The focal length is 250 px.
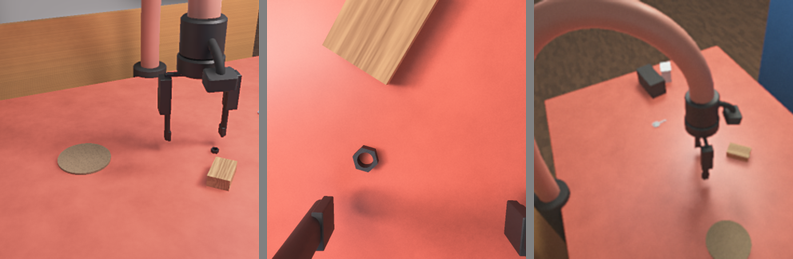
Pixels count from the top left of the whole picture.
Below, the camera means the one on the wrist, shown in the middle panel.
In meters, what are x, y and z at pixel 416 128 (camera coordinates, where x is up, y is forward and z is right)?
(0.000, 0.145, 0.011)

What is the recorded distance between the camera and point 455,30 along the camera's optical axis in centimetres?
13.4

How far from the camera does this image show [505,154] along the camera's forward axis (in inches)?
5.75

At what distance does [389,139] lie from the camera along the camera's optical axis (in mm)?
146

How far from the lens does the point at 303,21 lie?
0.445 ft

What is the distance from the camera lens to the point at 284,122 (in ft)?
0.479

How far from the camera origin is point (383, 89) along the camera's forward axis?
141 mm

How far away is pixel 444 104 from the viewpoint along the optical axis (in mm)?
142

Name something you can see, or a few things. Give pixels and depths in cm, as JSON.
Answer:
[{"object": "nut", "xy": [362, 165], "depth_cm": 14.6}, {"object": "block", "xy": [377, 33], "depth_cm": 11.7}]

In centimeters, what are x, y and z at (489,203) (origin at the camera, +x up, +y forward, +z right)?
(-4.4, 15.2, 5.6)

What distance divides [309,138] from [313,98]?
2.4 centimetres

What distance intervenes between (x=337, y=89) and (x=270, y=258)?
4.60 inches

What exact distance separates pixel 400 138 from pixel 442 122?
0.084 feet

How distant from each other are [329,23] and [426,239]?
13.8cm

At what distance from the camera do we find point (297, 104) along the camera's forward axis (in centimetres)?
14.4
